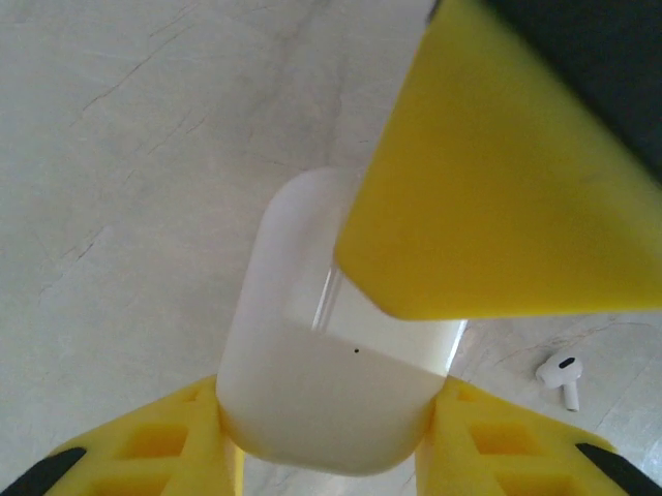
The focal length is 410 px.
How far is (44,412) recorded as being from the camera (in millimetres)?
158

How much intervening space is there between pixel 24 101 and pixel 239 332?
165 mm

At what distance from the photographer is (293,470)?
17.9 centimetres

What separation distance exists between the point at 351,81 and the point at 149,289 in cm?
14.1

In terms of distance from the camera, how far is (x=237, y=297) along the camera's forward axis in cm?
18.1

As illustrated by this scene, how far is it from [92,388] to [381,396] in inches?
5.58

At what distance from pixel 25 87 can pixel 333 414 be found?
0.19 metres

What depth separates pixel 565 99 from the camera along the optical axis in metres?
0.03

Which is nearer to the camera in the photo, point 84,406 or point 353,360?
point 353,360

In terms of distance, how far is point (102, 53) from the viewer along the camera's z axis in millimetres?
178

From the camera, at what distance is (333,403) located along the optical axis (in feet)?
0.23

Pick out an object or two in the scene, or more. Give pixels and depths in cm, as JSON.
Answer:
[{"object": "white case", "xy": [325, 372], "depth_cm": 6.9}, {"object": "tabletop", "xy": [124, 154], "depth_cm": 17.6}]

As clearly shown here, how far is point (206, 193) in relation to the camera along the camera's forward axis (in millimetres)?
183

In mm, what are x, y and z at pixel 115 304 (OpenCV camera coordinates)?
(-88, 23, 168)

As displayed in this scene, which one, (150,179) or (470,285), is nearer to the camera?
(470,285)

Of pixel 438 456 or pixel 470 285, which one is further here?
pixel 438 456

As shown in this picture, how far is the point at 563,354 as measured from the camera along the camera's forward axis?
0.723 feet

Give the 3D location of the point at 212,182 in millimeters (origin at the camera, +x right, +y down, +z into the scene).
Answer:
(-51, -30, 184)
